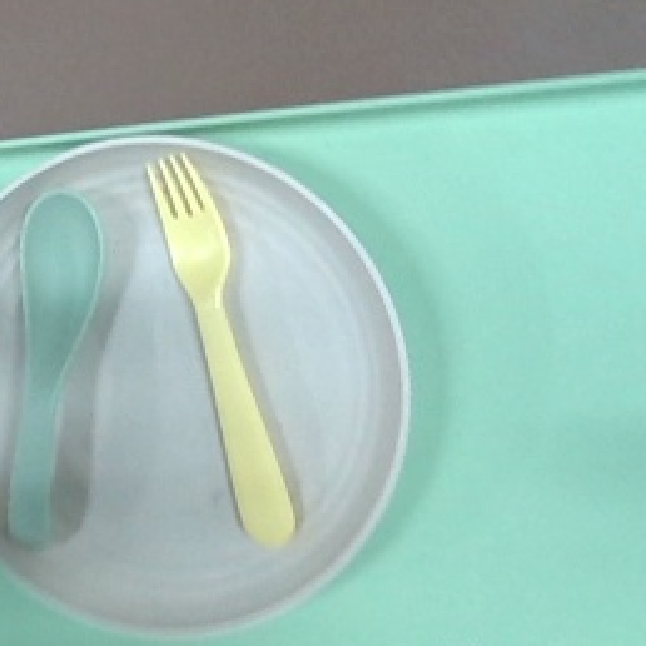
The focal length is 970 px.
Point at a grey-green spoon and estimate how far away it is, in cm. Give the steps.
Location: (51, 364)
Opposite edges: (47, 542), (64, 190)
Apparent span = sqrt((64 - 47)**2 + (542 - 190)**2) = 352 px
True span ~ 14.9 cm
Depth = focal length * true span / apparent span = 970 * 14.9 / 352 = 41.1 cm
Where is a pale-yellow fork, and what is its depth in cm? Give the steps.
Location: (229, 359)
Opposite edges: (175, 157), (279, 546)
Apparent span = sqrt((279 - 175)**2 + (546 - 157)**2) = 403 px
True span ~ 16.2 cm
Depth = focal length * true span / apparent span = 970 * 16.2 / 403 = 39.0 cm
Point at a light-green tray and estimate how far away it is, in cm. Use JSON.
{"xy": [607, 416], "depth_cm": 37.3}
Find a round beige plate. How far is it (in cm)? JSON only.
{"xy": [148, 466], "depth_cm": 40.9}
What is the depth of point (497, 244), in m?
0.375
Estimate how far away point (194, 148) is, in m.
0.377
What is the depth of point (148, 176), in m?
0.388
